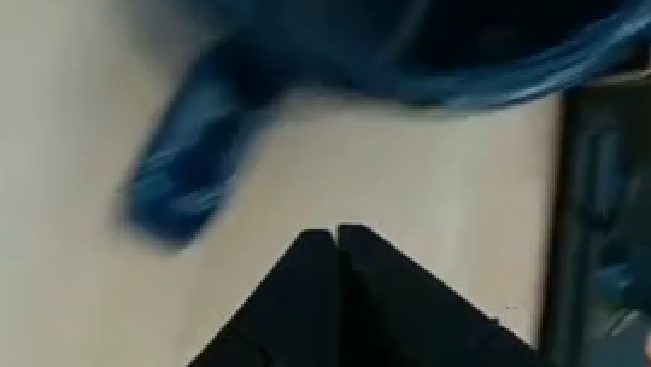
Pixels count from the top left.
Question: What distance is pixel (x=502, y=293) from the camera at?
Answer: 38.7 centimeters.

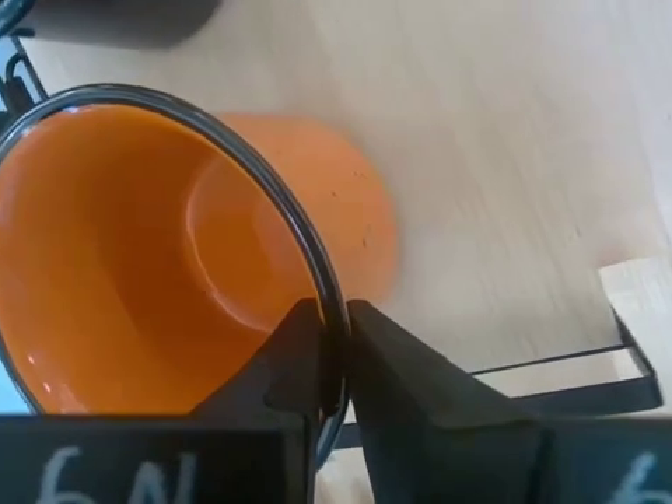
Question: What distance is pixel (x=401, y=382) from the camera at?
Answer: 7.0 centimeters.

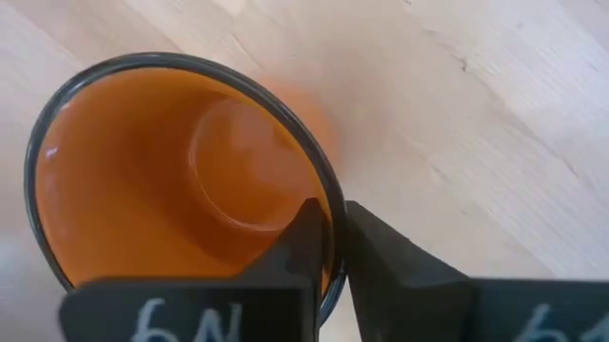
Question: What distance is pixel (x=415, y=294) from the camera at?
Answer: 5.2 centimeters.

